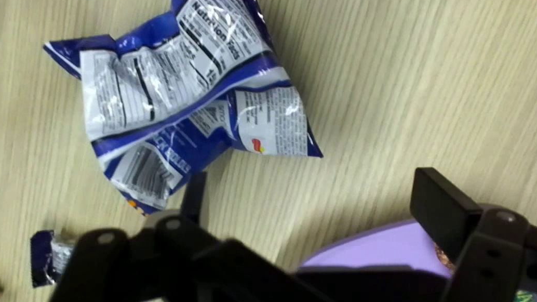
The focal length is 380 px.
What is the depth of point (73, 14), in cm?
26.5
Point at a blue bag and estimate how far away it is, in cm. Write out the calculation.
Position in the image: (210, 81)
Endpoints: (91, 143), (276, 57)
Apparent size = sqrt((276 - 91)**2 + (143 - 57)**2) = 204 px
Actual size ~ 11.3 cm
Distance from the camera = focal length * actual size / apparent size = 380 * 11.3 / 204 = 21.0 cm
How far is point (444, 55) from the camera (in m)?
0.24
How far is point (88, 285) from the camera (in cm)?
8.7
